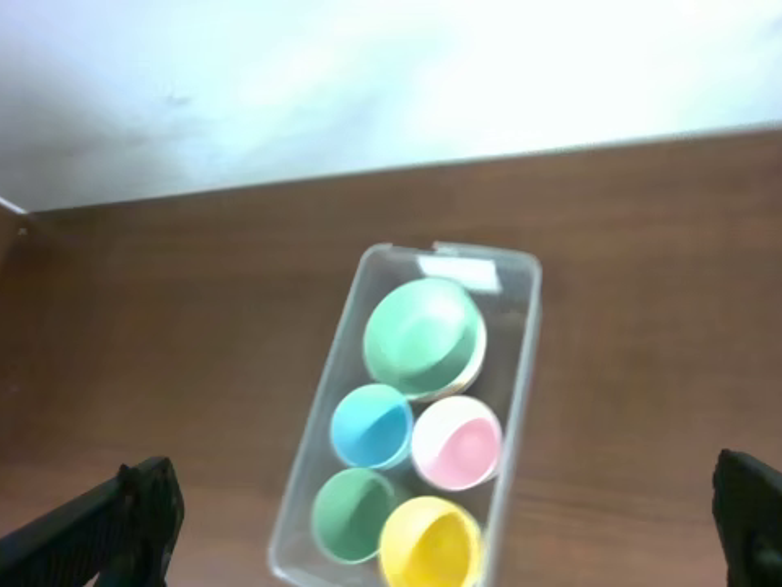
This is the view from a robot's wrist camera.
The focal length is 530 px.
Operator: how far is the pink cup located at (458, 434) in front of gripper along the direction its pointing
(Unit: inches)
Robot: 11.2 inches
Operator: How far should you strafe to line up with the container located at (494, 271)? (Unit: inches)
Robot: Right by 2.2 inches
Operator: Do we move right or left to line up with the blue cup located at (370, 424)?
Robot: Left
Operator: Is the pink cup located at (458, 434) rightward of where the gripper currently is? (Y/N)
Robot: Y
Operator: Distance of the container located at (494, 271) from the lens? (Unit: inches)
Robot: 20.5 inches
Operator: how far in front of the tool tip is the blue cup located at (370, 424), along the approach
(Unit: inches)
Robot: 12.8 inches
